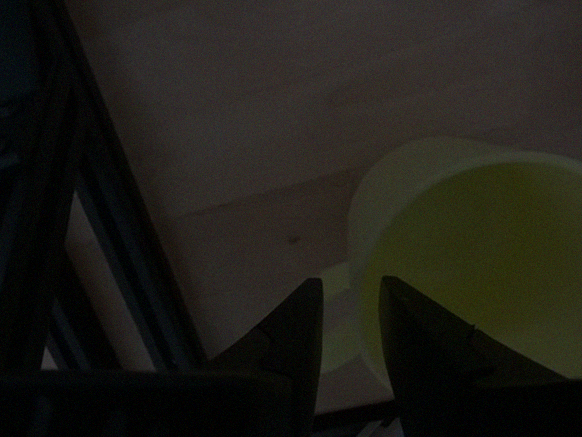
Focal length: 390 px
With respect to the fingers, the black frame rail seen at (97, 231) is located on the left.
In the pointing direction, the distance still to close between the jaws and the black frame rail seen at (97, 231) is nine centimetres.
